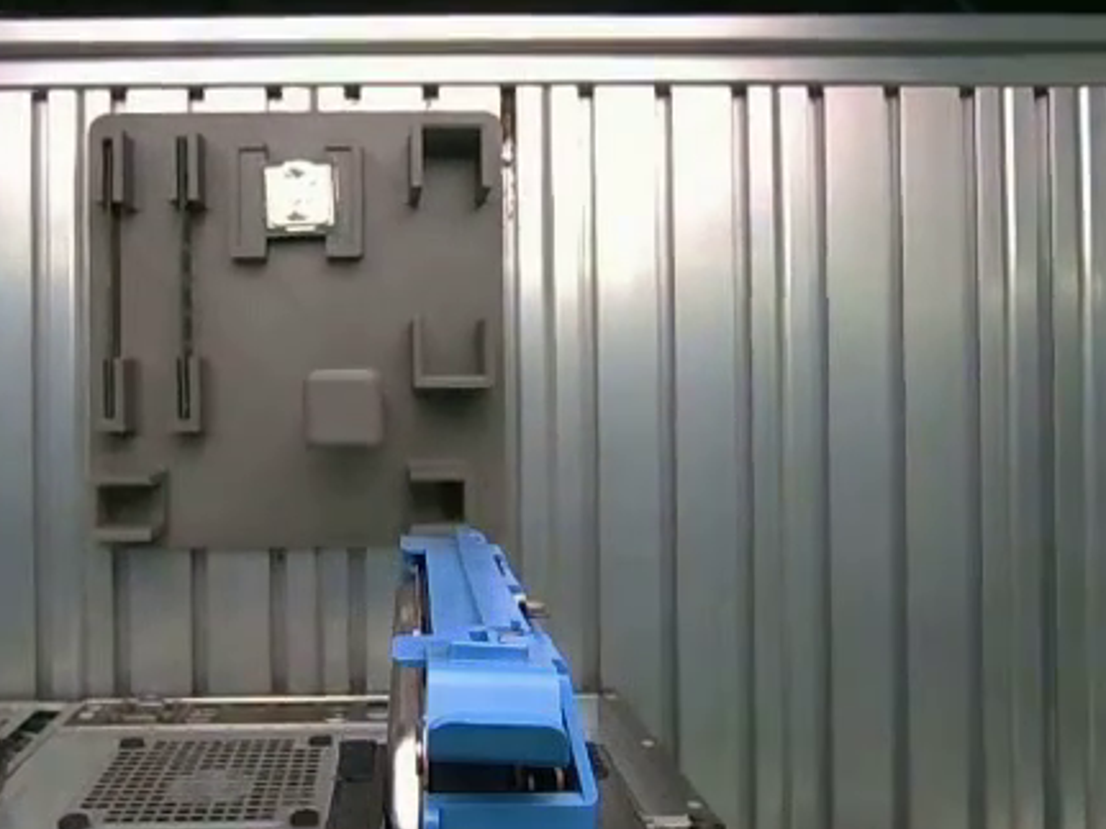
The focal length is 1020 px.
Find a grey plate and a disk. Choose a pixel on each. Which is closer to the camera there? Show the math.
Grey plate: pixel (293, 316), depth ≈ 50.9 cm
Disk: pixel (486, 778), depth ≈ 12.5 cm
Depths: 12.5 < 50.9
Answer: disk
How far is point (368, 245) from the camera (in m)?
0.510
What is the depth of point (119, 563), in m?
0.516
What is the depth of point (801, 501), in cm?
52.1
